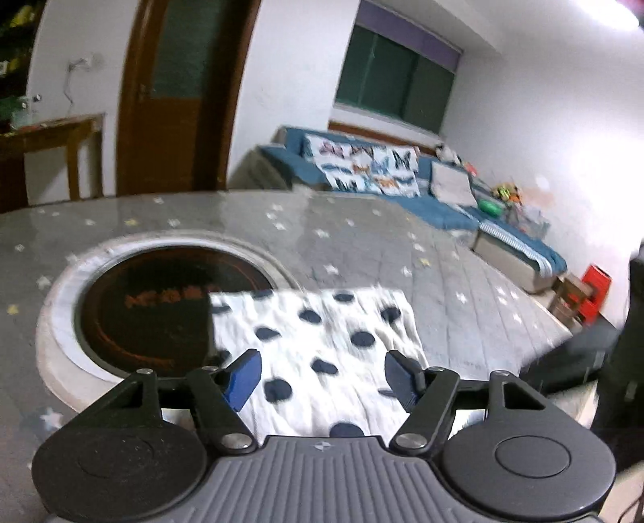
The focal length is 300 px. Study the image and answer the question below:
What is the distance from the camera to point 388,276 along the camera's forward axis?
43.1 centimetres

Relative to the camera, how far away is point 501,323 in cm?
39.1

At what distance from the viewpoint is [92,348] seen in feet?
0.678

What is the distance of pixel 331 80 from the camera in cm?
198.8

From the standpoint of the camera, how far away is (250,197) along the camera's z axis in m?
0.590

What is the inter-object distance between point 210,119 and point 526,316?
7.740 feet

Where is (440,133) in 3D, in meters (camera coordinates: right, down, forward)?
(1.570, -2.028, 3.440)

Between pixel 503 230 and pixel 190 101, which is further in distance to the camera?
pixel 503 230

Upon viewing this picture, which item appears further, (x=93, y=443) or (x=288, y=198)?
(x=288, y=198)

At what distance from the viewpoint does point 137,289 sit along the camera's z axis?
28.9 centimetres

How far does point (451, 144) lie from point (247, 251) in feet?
12.632

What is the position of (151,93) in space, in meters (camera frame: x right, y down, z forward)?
(-1.279, -1.419, 1.614)

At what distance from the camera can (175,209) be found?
472 mm

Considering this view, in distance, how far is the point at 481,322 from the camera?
380 mm

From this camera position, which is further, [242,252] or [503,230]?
[503,230]

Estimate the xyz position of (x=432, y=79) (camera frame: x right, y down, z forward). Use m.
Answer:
(1.383, -2.601, 2.972)

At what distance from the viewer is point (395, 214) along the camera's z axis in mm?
708

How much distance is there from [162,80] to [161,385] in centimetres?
245.0

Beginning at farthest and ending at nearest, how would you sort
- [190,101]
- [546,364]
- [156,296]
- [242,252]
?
[190,101], [242,252], [156,296], [546,364]

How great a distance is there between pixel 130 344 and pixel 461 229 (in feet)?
8.383

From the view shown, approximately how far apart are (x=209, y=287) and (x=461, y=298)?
1.176ft

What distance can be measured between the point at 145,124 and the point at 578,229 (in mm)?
3922

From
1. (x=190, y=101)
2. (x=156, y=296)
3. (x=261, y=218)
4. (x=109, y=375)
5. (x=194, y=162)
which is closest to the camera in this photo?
(x=109, y=375)
